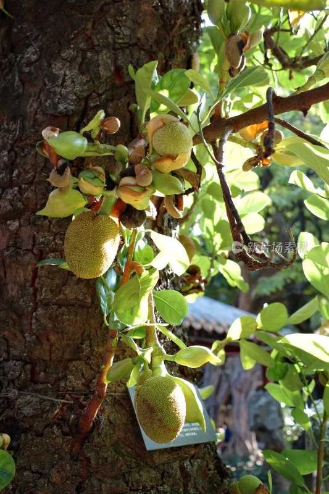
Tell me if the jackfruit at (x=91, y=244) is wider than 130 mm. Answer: no
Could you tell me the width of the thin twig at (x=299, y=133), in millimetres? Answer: approx. 9 mm
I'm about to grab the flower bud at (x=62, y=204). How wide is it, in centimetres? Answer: approx. 4.5 cm
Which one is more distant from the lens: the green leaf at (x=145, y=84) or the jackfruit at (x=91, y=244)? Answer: the green leaf
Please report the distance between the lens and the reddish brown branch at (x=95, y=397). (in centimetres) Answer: approx. 122.9 cm
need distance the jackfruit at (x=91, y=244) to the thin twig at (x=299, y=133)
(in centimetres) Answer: approx. 37.3 cm
